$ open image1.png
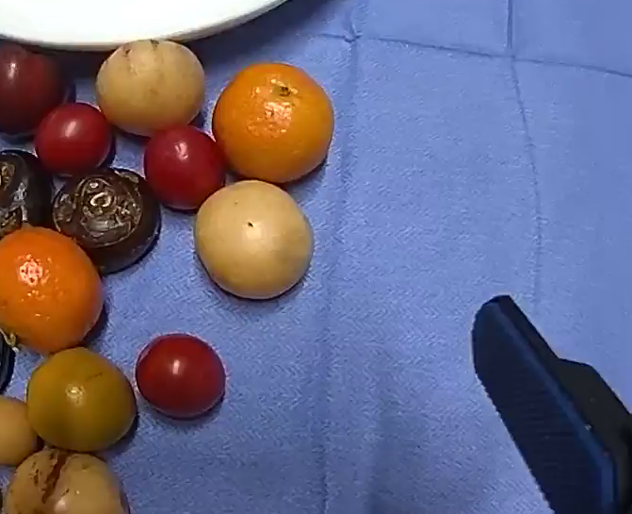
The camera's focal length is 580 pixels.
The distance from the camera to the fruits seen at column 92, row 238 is twenty centimetres.
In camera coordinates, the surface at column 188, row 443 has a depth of twenty centimetres.
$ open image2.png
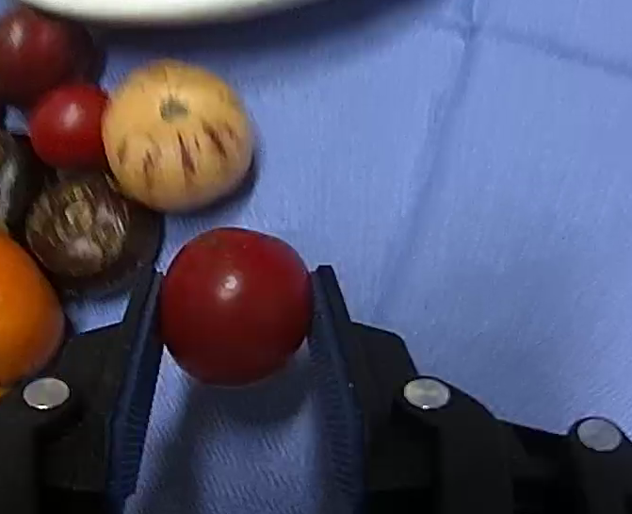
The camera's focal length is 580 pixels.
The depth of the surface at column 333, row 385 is nine centimetres.
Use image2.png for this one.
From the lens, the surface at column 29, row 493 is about six centimetres away.
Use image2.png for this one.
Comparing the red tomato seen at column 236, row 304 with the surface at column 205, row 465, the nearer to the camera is the red tomato seen at column 236, row 304.
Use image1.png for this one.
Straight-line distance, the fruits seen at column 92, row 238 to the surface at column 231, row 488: eleven centimetres.
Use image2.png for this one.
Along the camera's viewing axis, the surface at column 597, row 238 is sixteen centimetres out.
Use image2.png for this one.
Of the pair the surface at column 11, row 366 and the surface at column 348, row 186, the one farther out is the surface at column 348, row 186.
